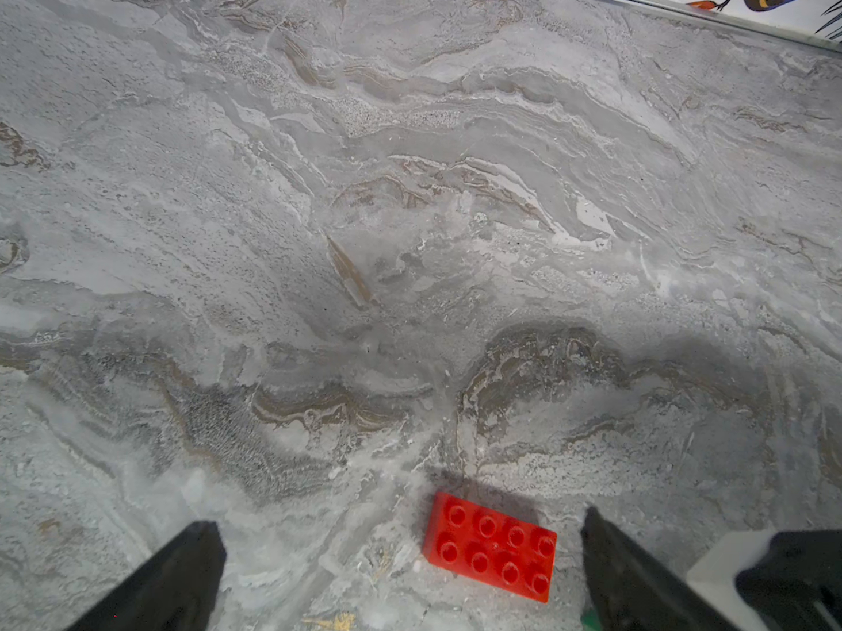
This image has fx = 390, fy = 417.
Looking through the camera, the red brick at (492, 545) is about 20 cm away.
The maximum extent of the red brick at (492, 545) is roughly 7 cm.
